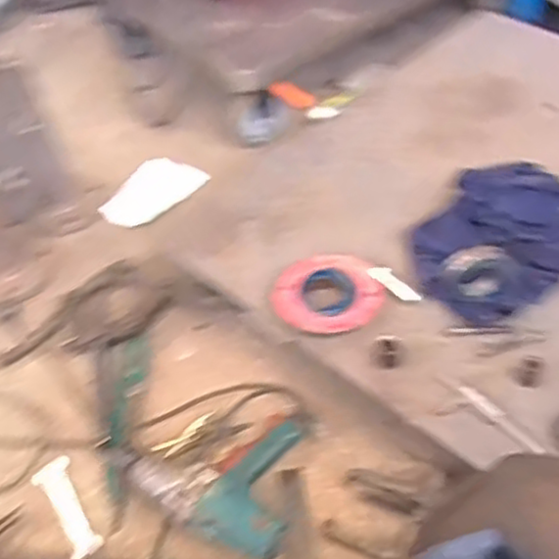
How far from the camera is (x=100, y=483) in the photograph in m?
1.00

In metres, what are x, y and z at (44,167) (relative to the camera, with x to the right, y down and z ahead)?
(-0.425, -0.196, 1.327)

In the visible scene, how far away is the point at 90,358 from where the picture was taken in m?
1.13

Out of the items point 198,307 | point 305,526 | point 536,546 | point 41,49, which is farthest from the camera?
point 41,49

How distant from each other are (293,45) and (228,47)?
183 millimetres

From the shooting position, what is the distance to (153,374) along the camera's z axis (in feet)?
3.73

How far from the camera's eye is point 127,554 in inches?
36.49

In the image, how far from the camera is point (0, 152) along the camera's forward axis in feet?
3.97

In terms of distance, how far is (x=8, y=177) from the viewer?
3.994 feet

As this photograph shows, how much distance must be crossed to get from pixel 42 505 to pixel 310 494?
37.9 centimetres

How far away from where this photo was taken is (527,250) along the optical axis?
107.3 centimetres

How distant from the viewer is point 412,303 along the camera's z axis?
1.05 meters

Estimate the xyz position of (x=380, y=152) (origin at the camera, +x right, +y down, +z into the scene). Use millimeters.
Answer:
(191, -234, 1363)

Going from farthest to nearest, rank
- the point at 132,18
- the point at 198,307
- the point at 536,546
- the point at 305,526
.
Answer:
the point at 132,18 > the point at 198,307 > the point at 305,526 > the point at 536,546

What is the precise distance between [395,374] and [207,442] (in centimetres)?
28.8

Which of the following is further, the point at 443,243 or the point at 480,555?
the point at 443,243

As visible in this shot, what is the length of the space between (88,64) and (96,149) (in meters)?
0.48

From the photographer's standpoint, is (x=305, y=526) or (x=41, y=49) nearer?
(x=305, y=526)

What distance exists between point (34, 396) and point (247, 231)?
1.469 feet

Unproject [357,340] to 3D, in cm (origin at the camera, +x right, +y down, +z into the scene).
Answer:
(11.1, 8.7, 98.4)

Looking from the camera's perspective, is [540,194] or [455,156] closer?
[540,194]

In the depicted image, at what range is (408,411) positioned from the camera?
92.9 cm

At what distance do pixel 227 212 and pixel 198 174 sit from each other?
24.7cm
